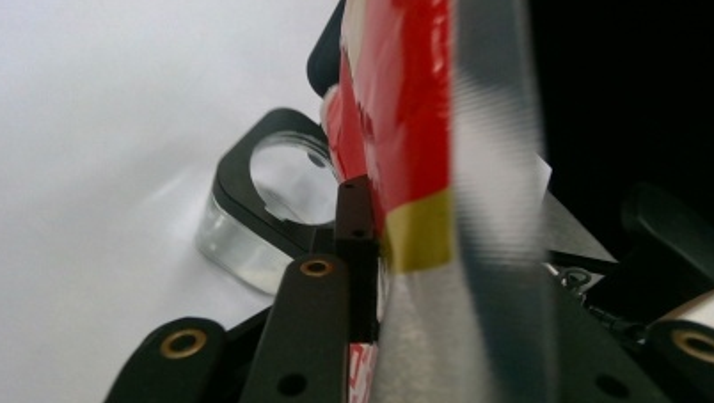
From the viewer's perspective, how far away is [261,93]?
0.324 meters

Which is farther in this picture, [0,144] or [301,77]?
[301,77]

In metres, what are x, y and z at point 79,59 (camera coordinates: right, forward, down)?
(-0.191, 0.262, -0.098)

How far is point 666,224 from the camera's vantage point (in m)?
0.361

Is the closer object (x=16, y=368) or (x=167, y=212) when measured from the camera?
(x=16, y=368)

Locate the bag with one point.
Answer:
(405, 105)

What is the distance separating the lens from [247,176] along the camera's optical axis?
188 millimetres

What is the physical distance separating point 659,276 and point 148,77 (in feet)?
1.564

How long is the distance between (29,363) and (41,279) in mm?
41

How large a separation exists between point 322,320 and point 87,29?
0.317 m

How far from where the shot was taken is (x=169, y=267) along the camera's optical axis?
0.230 metres

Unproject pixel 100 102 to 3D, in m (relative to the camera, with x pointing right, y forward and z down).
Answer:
(-0.172, 0.256, -0.067)

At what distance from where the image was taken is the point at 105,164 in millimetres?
239

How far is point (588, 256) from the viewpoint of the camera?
1.445 meters

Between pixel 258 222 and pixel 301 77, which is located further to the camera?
pixel 301 77

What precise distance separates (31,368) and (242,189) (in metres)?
0.132

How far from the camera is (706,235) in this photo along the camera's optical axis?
1.240 feet

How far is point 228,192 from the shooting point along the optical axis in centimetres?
17.9
